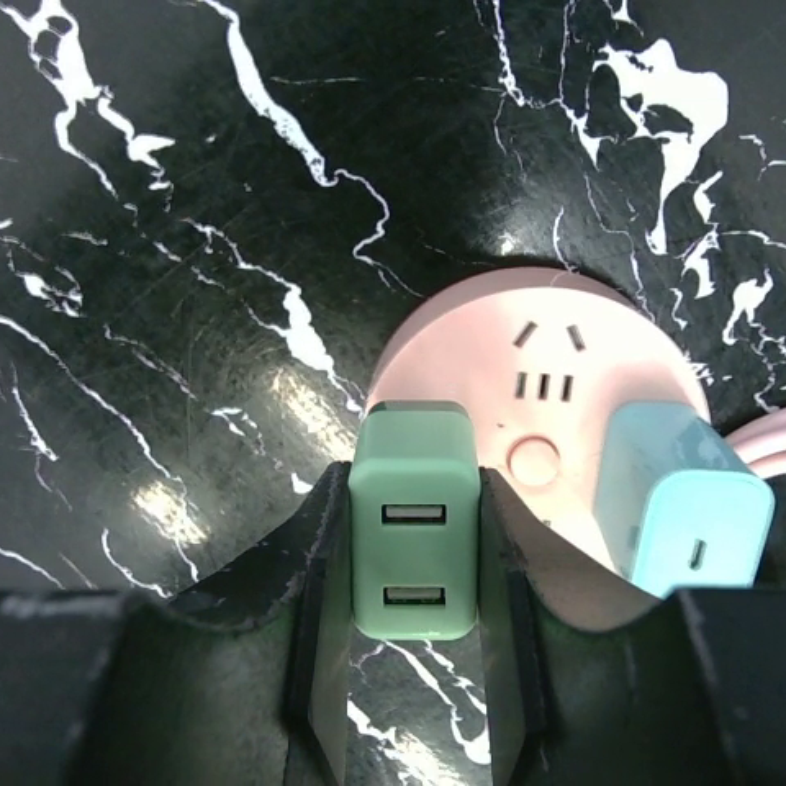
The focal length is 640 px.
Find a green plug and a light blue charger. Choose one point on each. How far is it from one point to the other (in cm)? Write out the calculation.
Green plug: pixel (415, 546), depth ≈ 12.2 cm
Light blue charger: pixel (693, 521), depth ≈ 14.1 cm
Gap in the image plane ≈ 6.1 cm
Depth gap = 14.1 − 12.2 = 1.9 cm
Total distance = √(gap in the image plane² + depth gap²) = √(6.1² + 1.9²) = 6.4 cm
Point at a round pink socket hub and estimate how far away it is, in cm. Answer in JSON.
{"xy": [551, 352], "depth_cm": 17.3}
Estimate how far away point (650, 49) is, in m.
0.171
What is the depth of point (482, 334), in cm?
17.1
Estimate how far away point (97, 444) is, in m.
0.216
